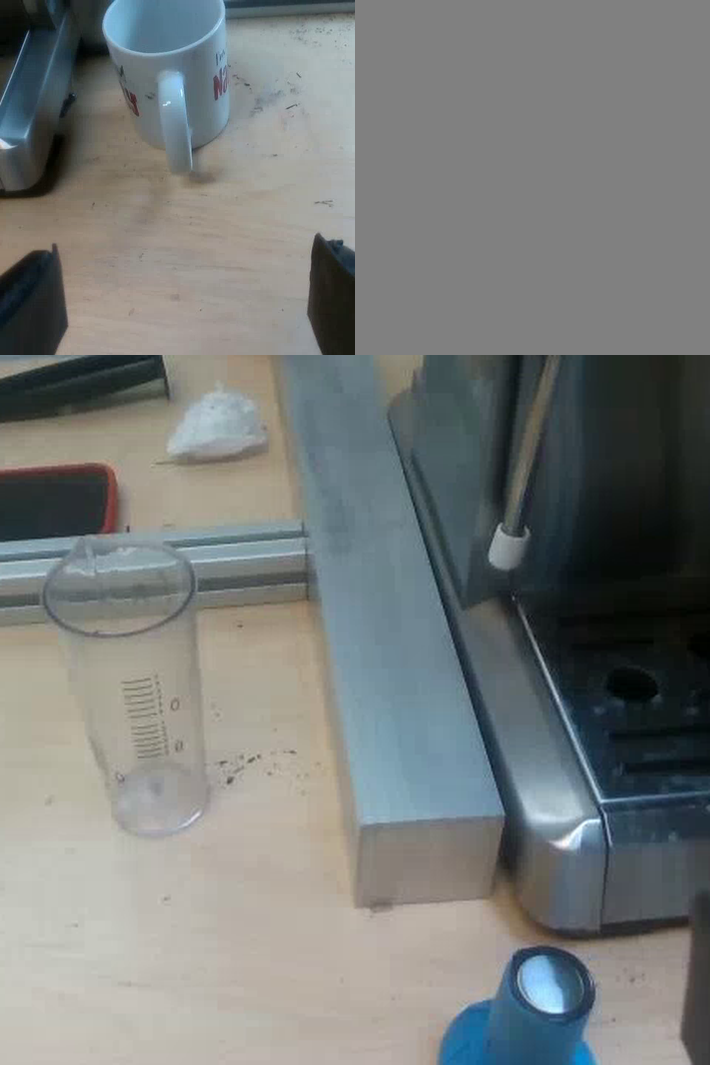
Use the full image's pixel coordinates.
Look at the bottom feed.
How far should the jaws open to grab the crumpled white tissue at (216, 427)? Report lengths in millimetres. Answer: 51 mm
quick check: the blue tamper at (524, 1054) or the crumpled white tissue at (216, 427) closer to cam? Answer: the blue tamper
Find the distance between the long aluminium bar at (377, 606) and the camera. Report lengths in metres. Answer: 0.423 m
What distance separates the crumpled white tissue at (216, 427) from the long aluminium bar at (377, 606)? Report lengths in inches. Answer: 8.7 in
